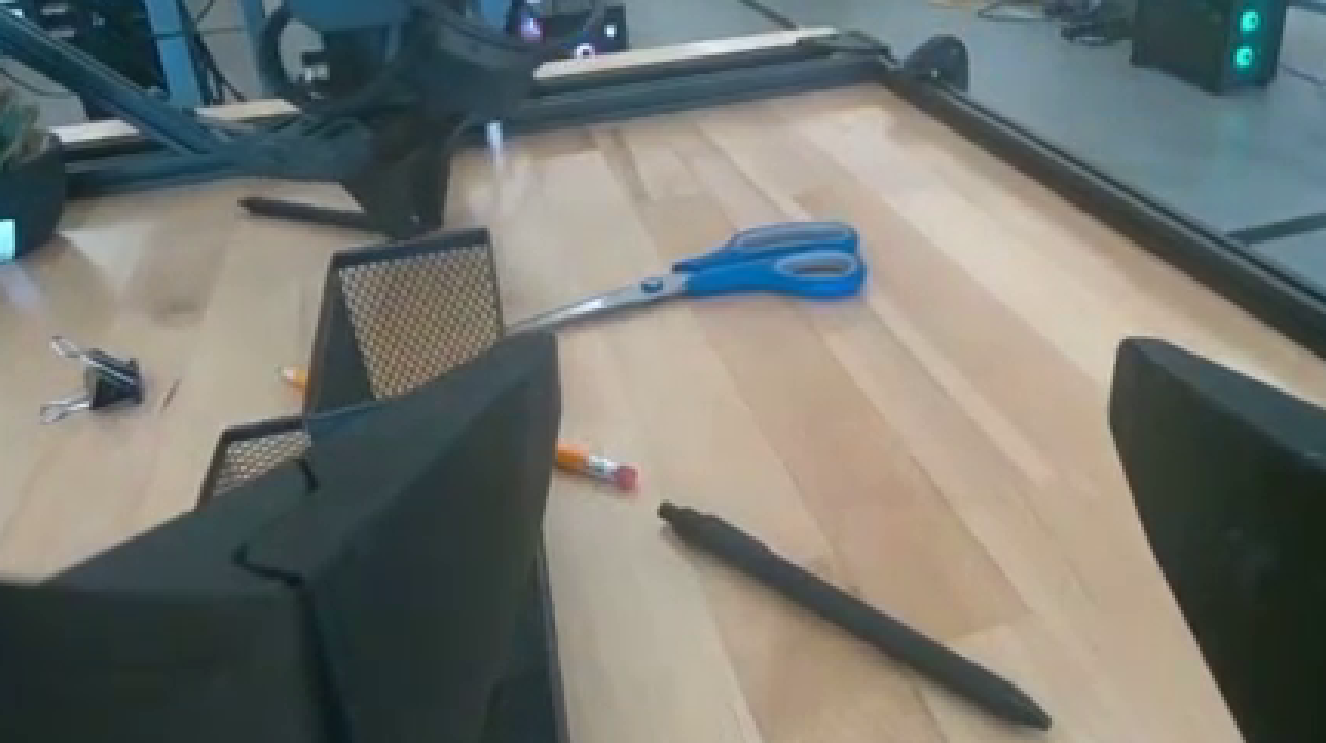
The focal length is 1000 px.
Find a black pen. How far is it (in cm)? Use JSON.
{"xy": [698, 525], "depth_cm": 35.1}
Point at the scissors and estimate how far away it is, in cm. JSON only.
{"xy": [794, 260], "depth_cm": 52.0}
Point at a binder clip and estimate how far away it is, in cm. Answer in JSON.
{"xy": [115, 383], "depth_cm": 44.8}
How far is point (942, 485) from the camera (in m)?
0.38
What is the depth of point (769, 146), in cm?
71.3
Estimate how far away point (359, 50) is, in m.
0.49
